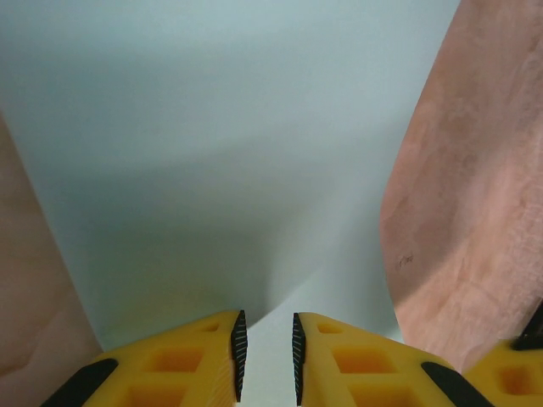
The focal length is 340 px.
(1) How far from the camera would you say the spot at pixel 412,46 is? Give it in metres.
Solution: 0.120
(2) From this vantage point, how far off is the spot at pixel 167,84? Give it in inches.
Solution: 2.7
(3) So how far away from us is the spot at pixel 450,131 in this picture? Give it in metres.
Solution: 0.151
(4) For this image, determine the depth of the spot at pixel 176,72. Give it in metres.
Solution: 0.069
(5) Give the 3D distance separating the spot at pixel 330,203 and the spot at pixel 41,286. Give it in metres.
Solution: 0.080
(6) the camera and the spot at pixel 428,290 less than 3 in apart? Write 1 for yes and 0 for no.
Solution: 0
